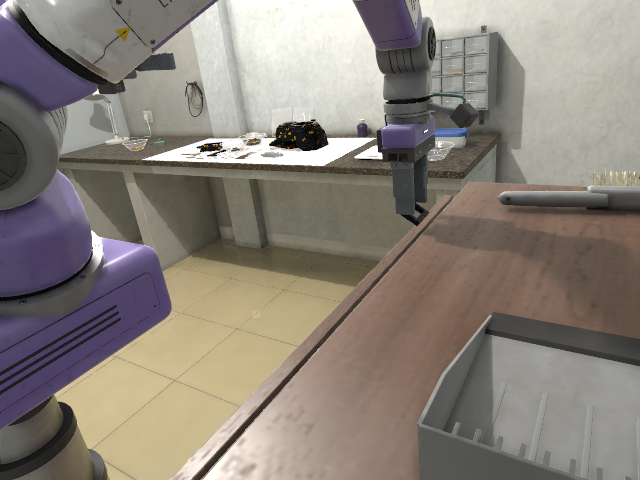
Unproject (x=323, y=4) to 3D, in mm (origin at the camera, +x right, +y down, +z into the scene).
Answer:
(18, -1184, 2272)

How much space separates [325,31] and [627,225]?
2.046 m

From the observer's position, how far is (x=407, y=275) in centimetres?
55.6

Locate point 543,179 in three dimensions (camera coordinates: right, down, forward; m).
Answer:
(1.019, -0.276, 2.062)

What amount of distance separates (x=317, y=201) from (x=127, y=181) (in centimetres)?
115.8

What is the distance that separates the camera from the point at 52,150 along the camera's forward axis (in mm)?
361

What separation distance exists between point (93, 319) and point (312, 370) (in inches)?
9.22

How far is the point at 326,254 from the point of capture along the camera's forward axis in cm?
289.4

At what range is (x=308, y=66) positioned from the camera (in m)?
2.451

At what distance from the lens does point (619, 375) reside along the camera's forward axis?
0.358 meters

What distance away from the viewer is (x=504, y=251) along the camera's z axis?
584mm

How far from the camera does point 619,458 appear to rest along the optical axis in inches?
11.52

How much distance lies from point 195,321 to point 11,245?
6.664 ft

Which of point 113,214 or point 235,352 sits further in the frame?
point 113,214

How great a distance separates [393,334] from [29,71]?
379 mm

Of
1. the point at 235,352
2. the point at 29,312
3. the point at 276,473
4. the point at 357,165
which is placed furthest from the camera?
the point at 235,352

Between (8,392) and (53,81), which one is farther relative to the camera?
(8,392)

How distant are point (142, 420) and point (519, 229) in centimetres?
160.5

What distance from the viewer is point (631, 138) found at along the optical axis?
1.829m

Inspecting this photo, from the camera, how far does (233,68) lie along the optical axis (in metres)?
2.669

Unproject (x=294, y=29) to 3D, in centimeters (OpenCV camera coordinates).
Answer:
(-13.6, -112.1, 240.8)

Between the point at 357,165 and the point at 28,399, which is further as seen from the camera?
the point at 357,165

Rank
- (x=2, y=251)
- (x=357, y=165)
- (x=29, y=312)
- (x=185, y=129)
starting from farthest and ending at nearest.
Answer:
(x=185, y=129), (x=357, y=165), (x=29, y=312), (x=2, y=251)
